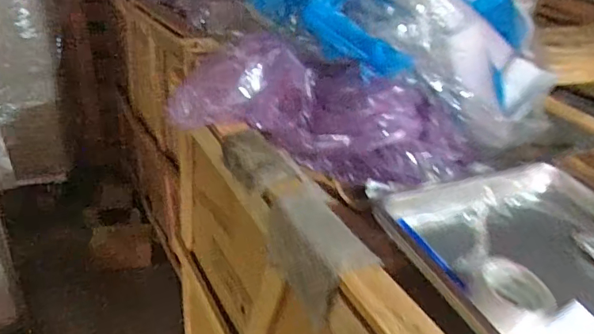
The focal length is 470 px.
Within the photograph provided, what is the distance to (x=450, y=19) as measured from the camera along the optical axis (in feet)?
2.760

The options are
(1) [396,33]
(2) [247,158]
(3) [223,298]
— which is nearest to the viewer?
(2) [247,158]

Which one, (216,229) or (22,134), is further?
(22,134)

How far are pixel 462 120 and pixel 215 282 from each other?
2.171ft

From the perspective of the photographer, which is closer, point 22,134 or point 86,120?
point 22,134

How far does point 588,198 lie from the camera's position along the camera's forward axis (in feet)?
2.406

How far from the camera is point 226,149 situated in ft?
2.714

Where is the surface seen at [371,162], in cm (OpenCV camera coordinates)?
(14.0, -0.8, 89.3)

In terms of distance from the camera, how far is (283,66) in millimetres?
908

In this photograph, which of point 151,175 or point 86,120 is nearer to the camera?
point 151,175

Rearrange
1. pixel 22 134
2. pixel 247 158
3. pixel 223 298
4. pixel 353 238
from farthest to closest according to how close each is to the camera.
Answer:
pixel 22 134, pixel 223 298, pixel 247 158, pixel 353 238

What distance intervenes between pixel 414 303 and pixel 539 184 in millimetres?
375

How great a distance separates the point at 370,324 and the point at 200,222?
2.385 ft

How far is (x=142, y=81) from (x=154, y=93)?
0.444 ft

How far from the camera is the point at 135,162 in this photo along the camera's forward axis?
2.044 m

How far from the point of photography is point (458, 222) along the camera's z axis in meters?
0.698

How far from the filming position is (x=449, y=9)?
2.758ft

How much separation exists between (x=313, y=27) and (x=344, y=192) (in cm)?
33.5

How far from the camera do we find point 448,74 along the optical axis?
859 millimetres

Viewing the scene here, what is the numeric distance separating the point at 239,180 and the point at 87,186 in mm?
1572

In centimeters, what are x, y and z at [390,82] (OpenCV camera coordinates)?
(17.6, -15.9, 89.1)

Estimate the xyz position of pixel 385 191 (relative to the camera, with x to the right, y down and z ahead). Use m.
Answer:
(0.154, 0.042, 0.825)

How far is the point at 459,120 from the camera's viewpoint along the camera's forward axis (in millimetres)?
903
